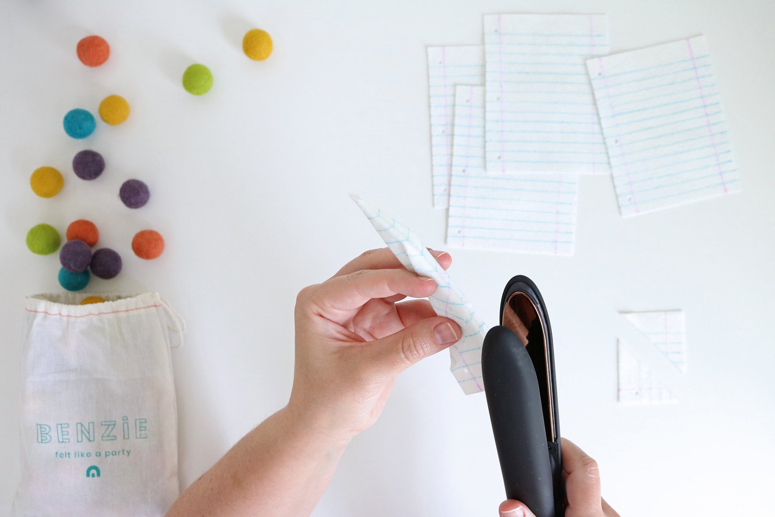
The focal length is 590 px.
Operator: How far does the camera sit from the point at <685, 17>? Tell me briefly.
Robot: 0.481 m.
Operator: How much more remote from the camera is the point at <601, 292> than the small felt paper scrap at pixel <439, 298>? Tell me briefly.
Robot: It's 0.151 m farther away.
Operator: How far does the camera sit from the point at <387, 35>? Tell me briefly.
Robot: The depth is 0.485 m.
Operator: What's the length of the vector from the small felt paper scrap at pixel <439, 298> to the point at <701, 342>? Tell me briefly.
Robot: Best guess: 0.273 m.
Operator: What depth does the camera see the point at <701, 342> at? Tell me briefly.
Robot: Somewhere near 0.476 m.
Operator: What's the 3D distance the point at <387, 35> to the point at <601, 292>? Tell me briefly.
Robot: About 0.272 m apart.
